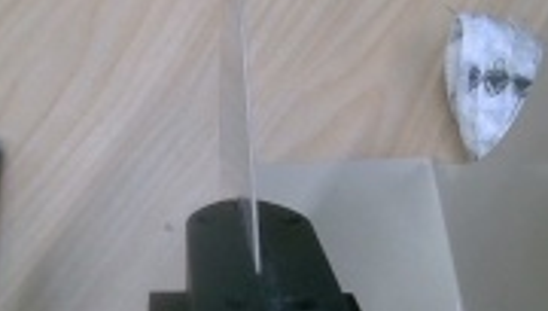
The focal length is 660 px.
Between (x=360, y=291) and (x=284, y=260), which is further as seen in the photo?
(x=360, y=291)

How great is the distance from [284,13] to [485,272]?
0.144m

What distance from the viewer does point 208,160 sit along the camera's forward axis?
28.3cm

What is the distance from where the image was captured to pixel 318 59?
30.8 centimetres

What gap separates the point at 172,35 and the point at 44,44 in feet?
0.193

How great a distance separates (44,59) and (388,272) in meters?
0.176

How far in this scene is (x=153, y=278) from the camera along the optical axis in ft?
0.849

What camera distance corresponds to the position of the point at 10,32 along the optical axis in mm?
297

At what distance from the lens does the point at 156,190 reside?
0.274m

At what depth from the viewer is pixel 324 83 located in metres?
0.304

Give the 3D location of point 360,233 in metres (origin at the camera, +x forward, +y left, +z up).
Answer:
(0.277, -0.035, -0.032)

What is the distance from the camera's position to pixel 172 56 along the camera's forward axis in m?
0.301

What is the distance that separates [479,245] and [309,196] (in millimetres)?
69

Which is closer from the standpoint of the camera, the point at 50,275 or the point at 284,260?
the point at 284,260

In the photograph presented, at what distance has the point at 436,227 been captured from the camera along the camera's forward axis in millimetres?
282

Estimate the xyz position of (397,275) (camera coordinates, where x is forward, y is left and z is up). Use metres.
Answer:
(0.271, -0.049, -0.049)

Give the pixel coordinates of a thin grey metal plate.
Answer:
(235, 105)

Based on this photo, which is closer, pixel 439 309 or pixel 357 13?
pixel 439 309
